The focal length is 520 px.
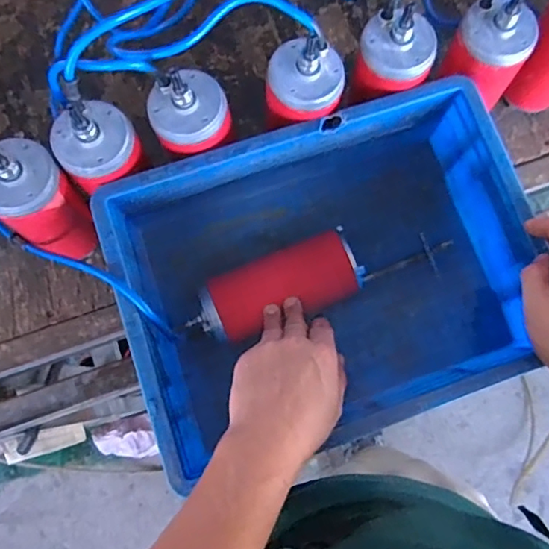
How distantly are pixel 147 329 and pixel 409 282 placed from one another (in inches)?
11.47

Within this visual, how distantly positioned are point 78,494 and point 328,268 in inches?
40.75

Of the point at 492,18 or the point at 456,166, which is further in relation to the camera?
the point at 456,166

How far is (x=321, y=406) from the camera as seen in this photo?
1.351 ft

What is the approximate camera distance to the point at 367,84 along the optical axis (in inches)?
20.98

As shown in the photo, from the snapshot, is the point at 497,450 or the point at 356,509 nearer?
the point at 356,509

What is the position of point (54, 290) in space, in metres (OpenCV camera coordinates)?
(-0.262, 0.019, 0.623)

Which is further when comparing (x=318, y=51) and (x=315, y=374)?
(x=318, y=51)

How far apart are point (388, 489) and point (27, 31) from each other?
712mm

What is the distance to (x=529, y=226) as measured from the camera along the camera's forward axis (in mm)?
478

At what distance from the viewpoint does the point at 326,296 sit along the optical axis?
600mm

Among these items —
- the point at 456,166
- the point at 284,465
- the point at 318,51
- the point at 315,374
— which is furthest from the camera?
the point at 456,166

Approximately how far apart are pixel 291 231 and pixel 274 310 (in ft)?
0.427

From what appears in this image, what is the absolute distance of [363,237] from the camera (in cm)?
61.8

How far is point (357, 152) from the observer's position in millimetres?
599

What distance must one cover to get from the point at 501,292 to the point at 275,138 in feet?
0.991

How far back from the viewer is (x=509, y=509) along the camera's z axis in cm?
125.6

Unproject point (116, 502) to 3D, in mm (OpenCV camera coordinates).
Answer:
(-390, 565, 1298)

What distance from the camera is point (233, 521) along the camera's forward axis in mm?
344

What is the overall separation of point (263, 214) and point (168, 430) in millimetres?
274

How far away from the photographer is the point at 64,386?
1.978 ft

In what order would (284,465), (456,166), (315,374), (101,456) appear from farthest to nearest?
1. (101,456)
2. (456,166)
3. (315,374)
4. (284,465)

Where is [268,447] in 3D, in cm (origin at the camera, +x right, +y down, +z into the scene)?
(-0.4, 12.7, 38.3)
